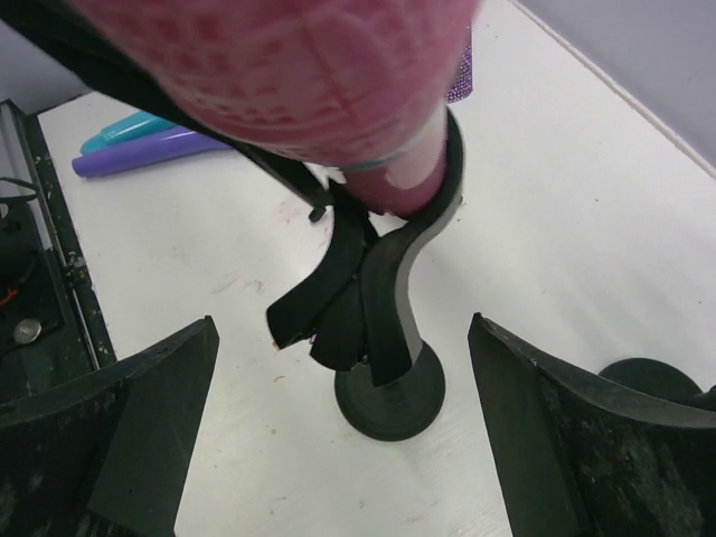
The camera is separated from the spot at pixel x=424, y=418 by 425 mm.
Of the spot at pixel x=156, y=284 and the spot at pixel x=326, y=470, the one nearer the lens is the spot at pixel x=326, y=470.
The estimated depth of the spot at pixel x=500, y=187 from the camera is 536 mm.
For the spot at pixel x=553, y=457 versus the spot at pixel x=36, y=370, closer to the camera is the spot at pixel x=553, y=457.
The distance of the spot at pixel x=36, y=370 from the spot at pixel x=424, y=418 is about 414 mm.
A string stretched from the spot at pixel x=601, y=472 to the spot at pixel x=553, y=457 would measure 18 mm.
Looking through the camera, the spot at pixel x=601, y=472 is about 70 mm away.
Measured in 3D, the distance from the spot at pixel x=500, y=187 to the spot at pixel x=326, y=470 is 375 mm.
